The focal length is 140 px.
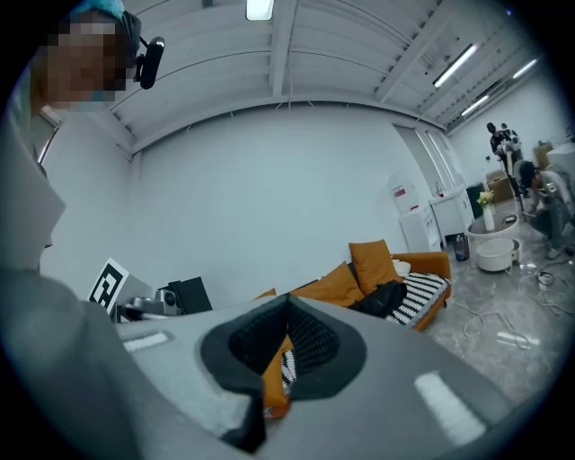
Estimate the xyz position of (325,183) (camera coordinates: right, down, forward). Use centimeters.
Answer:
(38.9, -46.8, 136.7)

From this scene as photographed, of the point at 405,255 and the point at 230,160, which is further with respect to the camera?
the point at 230,160

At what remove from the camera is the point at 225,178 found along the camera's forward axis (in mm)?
1229

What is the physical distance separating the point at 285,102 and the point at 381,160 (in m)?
1.562

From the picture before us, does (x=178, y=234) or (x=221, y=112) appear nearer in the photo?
(x=178, y=234)

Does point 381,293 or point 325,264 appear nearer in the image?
point 381,293

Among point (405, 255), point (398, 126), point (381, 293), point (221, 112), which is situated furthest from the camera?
point (398, 126)

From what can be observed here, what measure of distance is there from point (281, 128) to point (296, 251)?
4.705 ft

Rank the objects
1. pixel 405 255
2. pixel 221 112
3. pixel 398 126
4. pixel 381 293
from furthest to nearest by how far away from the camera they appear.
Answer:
pixel 398 126, pixel 221 112, pixel 405 255, pixel 381 293

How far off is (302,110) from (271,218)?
1645 millimetres

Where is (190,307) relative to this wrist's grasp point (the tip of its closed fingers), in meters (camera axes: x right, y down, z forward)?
(-0.680, 0.501, 0.635)

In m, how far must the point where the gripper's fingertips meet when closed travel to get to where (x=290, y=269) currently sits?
1.105

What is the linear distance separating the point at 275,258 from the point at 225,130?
1570 millimetres

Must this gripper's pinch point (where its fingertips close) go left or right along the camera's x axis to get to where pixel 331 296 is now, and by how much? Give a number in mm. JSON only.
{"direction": "right", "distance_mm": 335}

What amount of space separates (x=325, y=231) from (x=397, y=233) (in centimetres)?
99.1

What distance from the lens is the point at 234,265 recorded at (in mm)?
1104

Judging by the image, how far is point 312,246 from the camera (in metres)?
1.229

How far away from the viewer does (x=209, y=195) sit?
117.7 cm

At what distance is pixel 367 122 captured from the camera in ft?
5.649

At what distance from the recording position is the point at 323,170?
139.6 cm

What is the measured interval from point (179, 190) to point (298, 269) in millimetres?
1426

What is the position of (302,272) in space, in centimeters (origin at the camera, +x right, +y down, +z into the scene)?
(12.1, 39.8, 117.5)

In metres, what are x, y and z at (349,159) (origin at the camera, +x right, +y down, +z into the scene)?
(0.752, -0.845, 1.486)

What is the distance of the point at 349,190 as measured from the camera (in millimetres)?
1395

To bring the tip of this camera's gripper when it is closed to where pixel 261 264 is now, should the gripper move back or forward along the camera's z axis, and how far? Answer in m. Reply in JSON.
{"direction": "forward", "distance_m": 1.033}

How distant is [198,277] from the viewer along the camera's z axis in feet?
3.388

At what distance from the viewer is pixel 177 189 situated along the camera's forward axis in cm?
113.8
